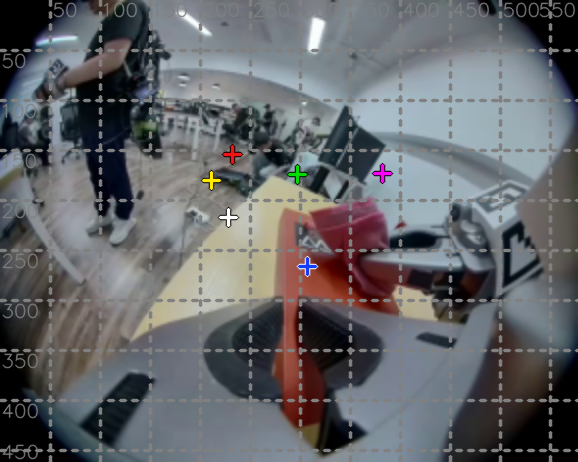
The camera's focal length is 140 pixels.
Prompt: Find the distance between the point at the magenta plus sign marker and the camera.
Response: ~145 centimeters.

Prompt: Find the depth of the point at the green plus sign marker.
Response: ~151 centimeters.

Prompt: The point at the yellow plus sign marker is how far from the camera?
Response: ~162 centimeters.

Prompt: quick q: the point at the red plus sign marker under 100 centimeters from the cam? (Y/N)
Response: N.

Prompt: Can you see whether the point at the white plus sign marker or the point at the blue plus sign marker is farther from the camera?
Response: The point at the white plus sign marker.

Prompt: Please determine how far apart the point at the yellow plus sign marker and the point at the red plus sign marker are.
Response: ~152 centimeters.

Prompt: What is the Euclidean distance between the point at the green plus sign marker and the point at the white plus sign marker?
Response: ~146 centimeters.

